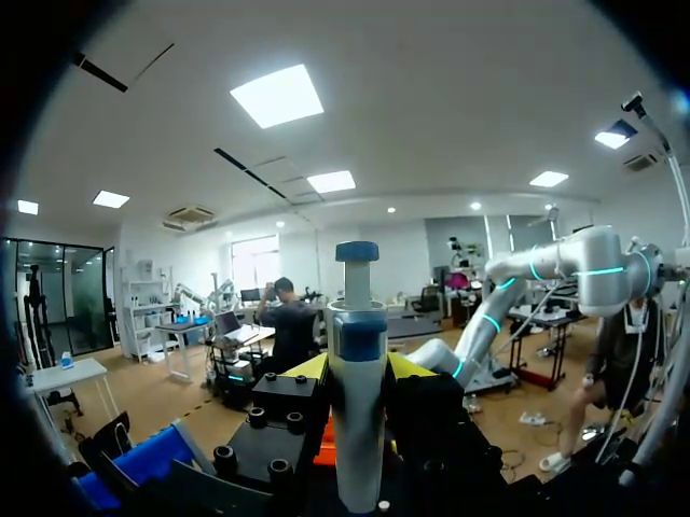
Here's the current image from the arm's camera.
measured depth of the pipette at <356, 409>	8 cm.
nearer item, the point at <344, 134> vs the point at <249, 306>	The point at <344, 134>.
farther from camera (the point at <298, 233> vs the point at <538, 372>)	The point at <298, 233>.
